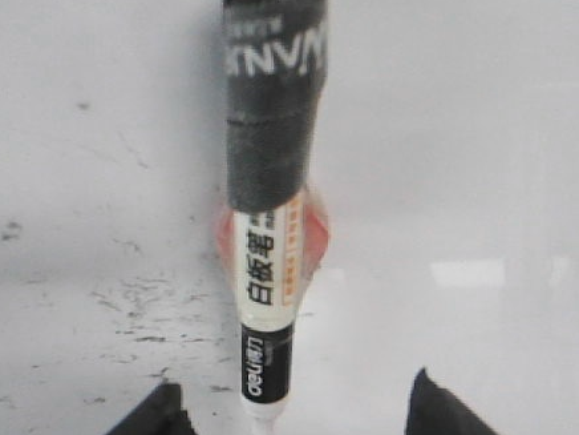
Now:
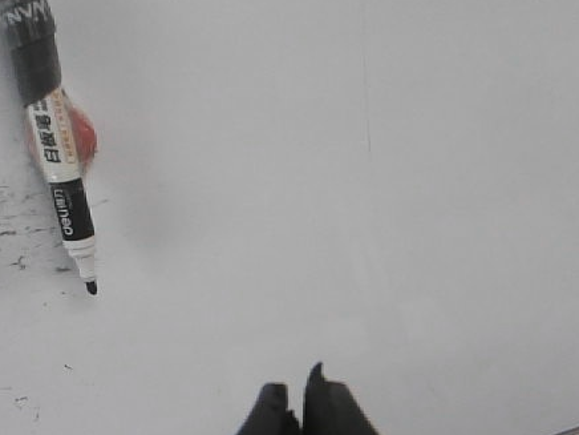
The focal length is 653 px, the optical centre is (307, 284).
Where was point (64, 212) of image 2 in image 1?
[256, 367]
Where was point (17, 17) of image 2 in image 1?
[266, 65]
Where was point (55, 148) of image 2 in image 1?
[268, 285]
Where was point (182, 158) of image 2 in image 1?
[453, 274]
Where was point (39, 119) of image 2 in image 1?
[254, 238]
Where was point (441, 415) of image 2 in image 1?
out of view
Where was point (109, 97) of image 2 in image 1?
[368, 175]
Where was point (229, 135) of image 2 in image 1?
[544, 251]
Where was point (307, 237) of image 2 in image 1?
out of view
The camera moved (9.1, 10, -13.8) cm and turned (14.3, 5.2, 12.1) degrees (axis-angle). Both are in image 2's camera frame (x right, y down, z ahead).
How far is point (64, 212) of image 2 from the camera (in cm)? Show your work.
In image 1: (256, 367)
Lens distortion: small
Corrected for the turn = (256, 367) rotated by (-14.3, -5.2, -12.1) degrees = (229, 559)
Disparity in y = 559 − 212 = 347 px
Pixels from centre = 559 − 284 = 275 px
Depth = (focal length × move down − pixels from centre × move ahead) ÷ disparity = (653 × 10 − 275 × (-13.8)) ÷ 347 = (6530 − (-3795)) ÷ 347 = 10325 ÷ 347 = 29.8 cm
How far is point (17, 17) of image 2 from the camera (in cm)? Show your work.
In image 1: (266, 65)
Lens distortion: small
Corrected for the turn = (266, 65) rotated by (-14.3, -5.2, -12.1) degrees = (183, 252)
Disparity in y = 252 − 17 = 235 px
Pixels from centre = 252 − 284 = -32 px
Depth = (focal length × move down − pixels from centre × move ahead) ÷ disparity = (653 × 10 − (-32) × (-13.8)) ÷ 235 = (6530 − 441.6) ÷ 235 = 6088.4 ÷ 235 = 25.9 cm
